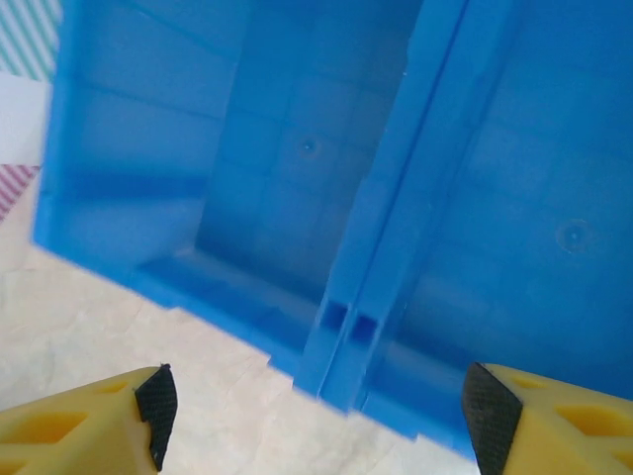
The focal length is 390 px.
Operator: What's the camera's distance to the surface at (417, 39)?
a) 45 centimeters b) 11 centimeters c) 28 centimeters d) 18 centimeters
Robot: b
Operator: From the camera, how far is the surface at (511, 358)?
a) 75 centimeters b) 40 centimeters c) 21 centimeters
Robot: c
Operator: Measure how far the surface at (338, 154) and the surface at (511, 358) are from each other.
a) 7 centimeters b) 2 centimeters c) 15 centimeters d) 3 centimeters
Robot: c
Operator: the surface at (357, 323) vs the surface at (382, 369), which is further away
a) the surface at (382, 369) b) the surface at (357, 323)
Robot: a
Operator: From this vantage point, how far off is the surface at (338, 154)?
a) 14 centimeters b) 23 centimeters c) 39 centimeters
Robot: b
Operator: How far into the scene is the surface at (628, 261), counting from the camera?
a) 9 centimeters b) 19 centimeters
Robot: b
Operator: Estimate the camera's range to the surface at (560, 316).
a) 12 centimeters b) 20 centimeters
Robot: b
